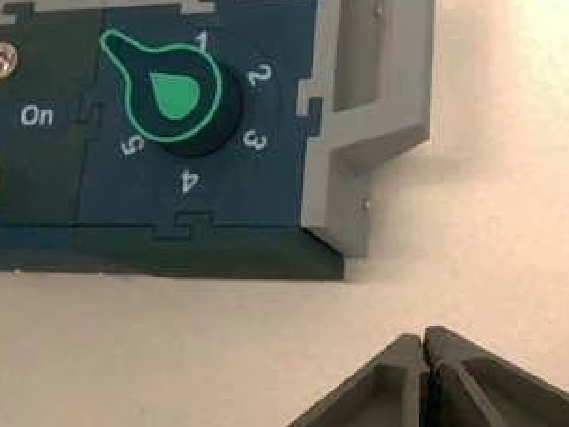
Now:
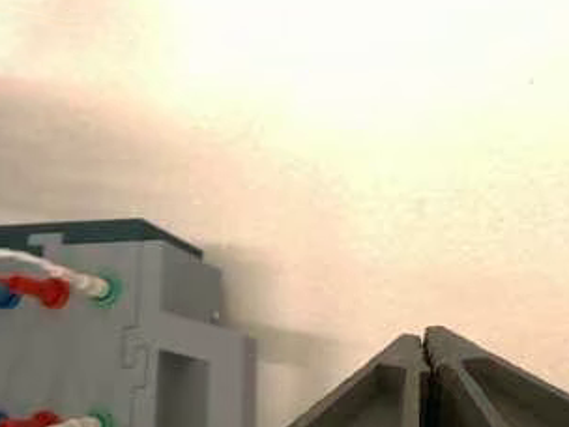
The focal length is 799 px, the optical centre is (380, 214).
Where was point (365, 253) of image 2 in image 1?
[535, 165]
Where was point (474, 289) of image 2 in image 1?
out of view
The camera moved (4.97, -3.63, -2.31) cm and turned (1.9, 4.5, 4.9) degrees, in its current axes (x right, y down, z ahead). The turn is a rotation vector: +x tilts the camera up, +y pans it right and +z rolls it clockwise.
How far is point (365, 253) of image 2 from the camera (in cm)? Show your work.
Same point in image 1: (535, 165)
Lens distortion: small
Without the rotation = (535, 165) rotated by (-1.9, -4.5, -4.9) degrees = (467, 182)
Parallax in x = 467 - 365 = 102 px
Pixels from centre = 467 - 380 = 87 px
Depth = (focal length * move right - pixels from centre * move ahead) / parallax = (799 * 4.97 - 87 * (-2.31)) / 102 = (3971.03 - (-200.97)) / 102 = 4172 / 102 = 40.9 cm
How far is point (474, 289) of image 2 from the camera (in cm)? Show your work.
Same point in image 1: out of view, so can't triangulate
Depth ≈ 39.8 cm
